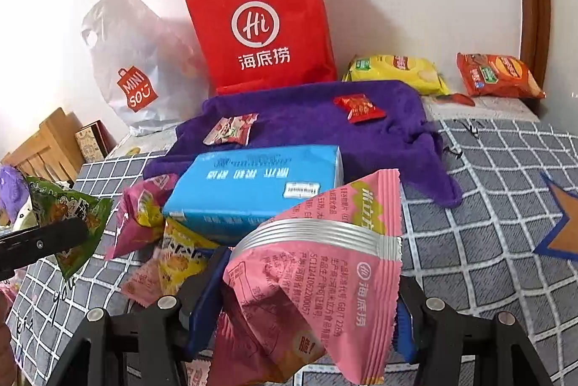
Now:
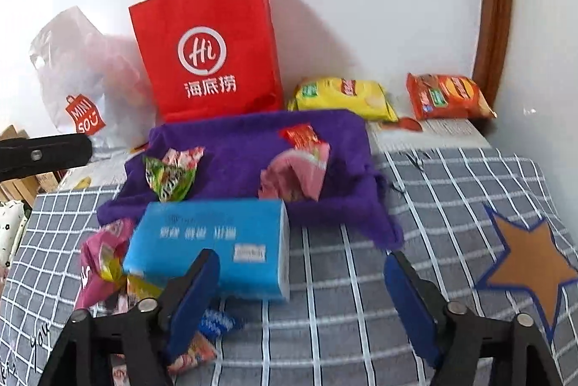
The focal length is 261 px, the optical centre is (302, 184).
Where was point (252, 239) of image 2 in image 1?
[305, 178]
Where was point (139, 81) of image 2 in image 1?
[192, 56]
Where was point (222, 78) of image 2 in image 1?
[276, 50]
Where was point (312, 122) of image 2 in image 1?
[366, 93]
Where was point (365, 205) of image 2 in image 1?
[422, 157]
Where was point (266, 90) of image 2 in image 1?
[319, 62]
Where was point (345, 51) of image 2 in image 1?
[395, 30]
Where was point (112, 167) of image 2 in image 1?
[163, 137]
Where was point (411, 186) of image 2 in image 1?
[467, 149]
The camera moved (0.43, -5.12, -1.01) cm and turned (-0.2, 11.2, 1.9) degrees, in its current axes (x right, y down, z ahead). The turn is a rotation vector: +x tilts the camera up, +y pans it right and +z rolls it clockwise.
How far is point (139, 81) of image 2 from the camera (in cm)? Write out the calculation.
Match in image 1: (192, 56)
Lens distortion: too large to triangulate
Estimated depth ~ 41.1 cm
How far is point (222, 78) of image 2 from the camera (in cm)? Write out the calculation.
Match in image 1: (276, 50)
Lens distortion: too large to triangulate
Estimated depth ~ 39.2 cm
